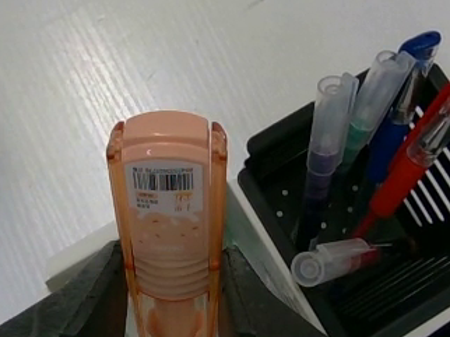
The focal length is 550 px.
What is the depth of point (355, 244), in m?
0.199
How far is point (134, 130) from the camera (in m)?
0.119
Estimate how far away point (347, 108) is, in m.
0.189
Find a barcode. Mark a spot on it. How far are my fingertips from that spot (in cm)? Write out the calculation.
Where the fingertips would meet: pixel (172, 257), depth ≈ 14.9 cm
Barcode: pixel (158, 182), depth ≈ 11.9 cm
Ahead = object depth − fingertip depth = 11.9 − 14.9 = -3.0 cm
Right of the fingertips ≈ -0.2 cm
Down from the fingertips ≈ -2.0 cm
Distance = √(ahead² + right² + down²) = √((-3.0)² + (-0.2)² + (-2.0)²) = 3.6 cm
